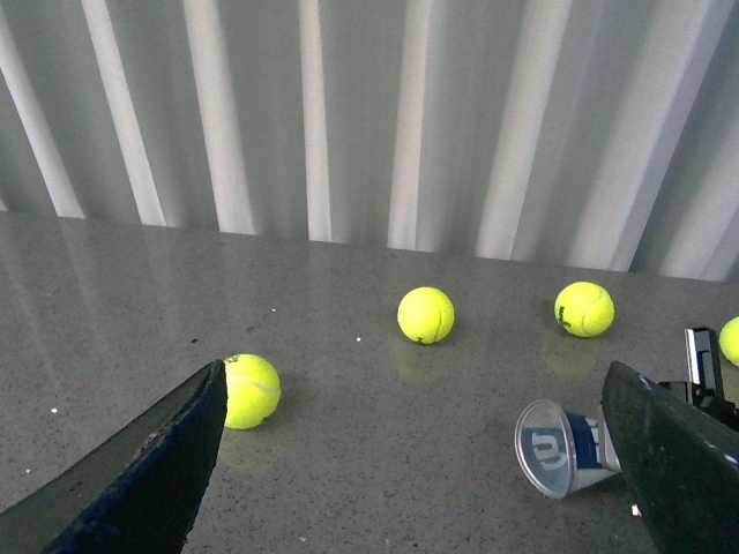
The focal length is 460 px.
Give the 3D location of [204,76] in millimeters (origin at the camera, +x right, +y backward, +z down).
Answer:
(-233, -649, -294)

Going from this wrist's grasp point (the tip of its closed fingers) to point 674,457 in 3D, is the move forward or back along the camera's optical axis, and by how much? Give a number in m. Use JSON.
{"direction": "back", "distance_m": 0.023}

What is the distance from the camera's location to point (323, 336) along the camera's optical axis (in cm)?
55.9

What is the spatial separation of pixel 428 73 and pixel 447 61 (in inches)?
1.12

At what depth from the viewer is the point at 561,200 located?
70.3 centimetres

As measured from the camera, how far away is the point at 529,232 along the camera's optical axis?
2.375 feet

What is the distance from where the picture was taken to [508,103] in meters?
0.630

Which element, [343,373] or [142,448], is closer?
[142,448]

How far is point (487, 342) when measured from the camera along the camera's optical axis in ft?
1.862

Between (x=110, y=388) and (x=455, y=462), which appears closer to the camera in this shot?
(x=455, y=462)

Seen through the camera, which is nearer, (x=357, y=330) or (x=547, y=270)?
(x=357, y=330)

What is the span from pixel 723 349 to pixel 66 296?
83.1 centimetres

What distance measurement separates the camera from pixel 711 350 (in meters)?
0.312

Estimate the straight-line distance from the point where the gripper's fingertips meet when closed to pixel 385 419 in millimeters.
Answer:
367

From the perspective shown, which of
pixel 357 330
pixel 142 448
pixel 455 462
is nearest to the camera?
pixel 142 448

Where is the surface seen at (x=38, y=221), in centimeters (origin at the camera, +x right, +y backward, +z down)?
(-58.0, -80.1, -11.0)

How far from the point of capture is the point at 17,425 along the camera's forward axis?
420mm

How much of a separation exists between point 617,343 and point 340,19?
54.4cm

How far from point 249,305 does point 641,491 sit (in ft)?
1.836

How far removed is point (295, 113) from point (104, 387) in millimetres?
440

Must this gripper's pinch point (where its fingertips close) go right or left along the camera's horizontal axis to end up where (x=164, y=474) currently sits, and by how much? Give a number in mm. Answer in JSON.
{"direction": "left", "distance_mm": 42}

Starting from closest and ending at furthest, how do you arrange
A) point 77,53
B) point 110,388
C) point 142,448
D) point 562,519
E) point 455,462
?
point 142,448 < point 562,519 < point 455,462 < point 110,388 < point 77,53

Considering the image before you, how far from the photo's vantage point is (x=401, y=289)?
66.3 cm

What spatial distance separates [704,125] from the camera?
0.623m

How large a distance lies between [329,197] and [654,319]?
499 millimetres

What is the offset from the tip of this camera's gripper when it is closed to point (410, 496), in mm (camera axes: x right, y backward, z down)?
(25, -278, 155)

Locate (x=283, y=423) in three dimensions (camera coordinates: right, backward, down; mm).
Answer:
(-82, -440, 133)
